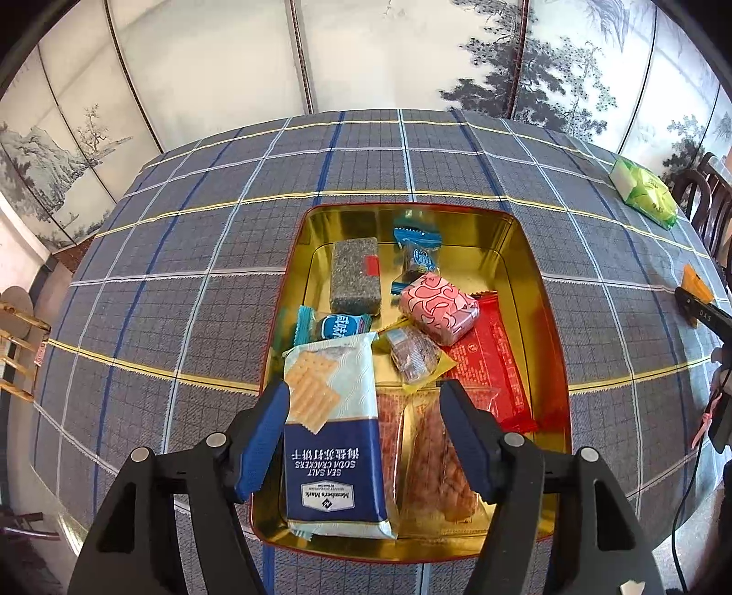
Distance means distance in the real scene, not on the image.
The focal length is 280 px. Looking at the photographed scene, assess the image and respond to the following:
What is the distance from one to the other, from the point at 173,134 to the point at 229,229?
0.651m

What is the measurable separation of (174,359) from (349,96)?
65.9 centimetres

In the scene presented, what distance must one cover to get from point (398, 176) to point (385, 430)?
0.910ft

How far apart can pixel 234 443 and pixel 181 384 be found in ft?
0.569

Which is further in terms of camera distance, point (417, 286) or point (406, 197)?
point (406, 197)

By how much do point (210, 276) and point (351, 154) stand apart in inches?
9.59

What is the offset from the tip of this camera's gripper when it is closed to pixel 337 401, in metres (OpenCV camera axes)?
(-0.014, 0.015, 0.019)

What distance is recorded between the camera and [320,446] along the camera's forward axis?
139 mm

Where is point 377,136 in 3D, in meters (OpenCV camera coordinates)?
(0.019, -0.264, 0.368)

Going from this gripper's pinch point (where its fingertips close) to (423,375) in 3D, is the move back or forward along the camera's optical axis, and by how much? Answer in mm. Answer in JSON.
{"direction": "forward", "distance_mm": 40}

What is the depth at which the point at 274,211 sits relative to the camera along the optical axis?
0.952ft

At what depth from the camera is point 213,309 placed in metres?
0.231

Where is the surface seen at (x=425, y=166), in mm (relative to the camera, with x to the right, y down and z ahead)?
(77, -183, 319)

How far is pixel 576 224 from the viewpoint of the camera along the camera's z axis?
0.859 feet

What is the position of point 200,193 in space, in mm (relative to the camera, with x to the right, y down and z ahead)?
(-237, -171, 333)

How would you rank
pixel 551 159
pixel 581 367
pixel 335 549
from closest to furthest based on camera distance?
pixel 335 549 → pixel 581 367 → pixel 551 159

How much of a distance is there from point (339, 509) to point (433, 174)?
1.128ft

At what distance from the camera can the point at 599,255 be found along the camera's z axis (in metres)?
0.238

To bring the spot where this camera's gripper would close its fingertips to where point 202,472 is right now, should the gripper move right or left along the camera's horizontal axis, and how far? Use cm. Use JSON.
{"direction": "left", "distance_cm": 4.3}

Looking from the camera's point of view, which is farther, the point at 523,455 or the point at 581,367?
the point at 581,367

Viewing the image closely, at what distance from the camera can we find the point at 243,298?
9.23 inches

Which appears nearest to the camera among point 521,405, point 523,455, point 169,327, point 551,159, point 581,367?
point 523,455

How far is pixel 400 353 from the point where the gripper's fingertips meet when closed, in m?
0.051

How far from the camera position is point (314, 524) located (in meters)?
0.119

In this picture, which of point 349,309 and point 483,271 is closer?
point 349,309

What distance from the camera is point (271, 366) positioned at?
15.7 centimetres

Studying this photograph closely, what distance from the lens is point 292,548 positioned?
0.334ft
